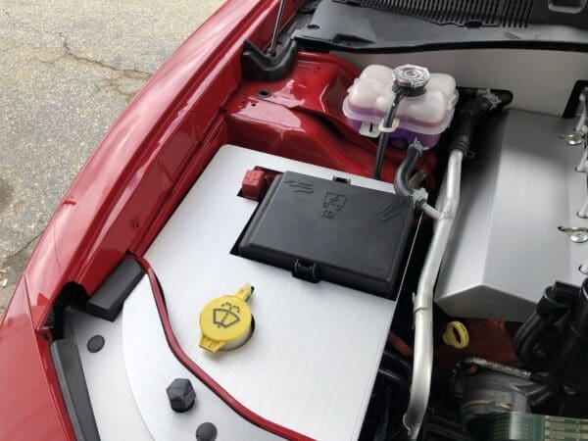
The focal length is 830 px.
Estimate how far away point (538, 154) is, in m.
1.202
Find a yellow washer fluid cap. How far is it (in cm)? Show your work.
Pixel: (226, 320)
Edges: (207, 350), (250, 285)
Span in pixels = sqrt((250 - 207)**2 + (350 - 285)**2) = 78 px
Physical span ~ 9.3 cm
Depth = focal length * physical span / span in pixels = 830 * 9.3 / 78 = 99.0 cm
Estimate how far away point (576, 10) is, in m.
1.219
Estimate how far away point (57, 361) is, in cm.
97.5
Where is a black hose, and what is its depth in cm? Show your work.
Pixel: (385, 133)
Edges: (373, 177), (400, 88)
Span in pixels = sqrt((400 - 373)**2 + (177 - 88)**2) = 93 px
Physical span ~ 13.2 cm
Depth = focal length * physical span / span in pixels = 830 * 13.2 / 93 = 117.8 cm
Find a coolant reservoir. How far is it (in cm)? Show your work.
Pixel: (410, 109)
Edges: (345, 100), (453, 112)
Span in pixels = sqrt((453 - 345)**2 + (112 - 100)**2) = 109 px
Physical span ~ 16.1 cm
Depth = focal length * physical span / span in pixels = 830 * 16.1 / 109 = 122.6 cm
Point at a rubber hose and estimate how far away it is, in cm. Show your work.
Pixel: (475, 117)
Edges: (450, 148), (500, 90)
Span in pixels = sqrt((500 - 450)**2 + (148 - 90)**2) = 77 px
Physical span ~ 11.8 cm
Depth = focal length * physical span / span in pixels = 830 * 11.8 / 77 = 127.2 cm
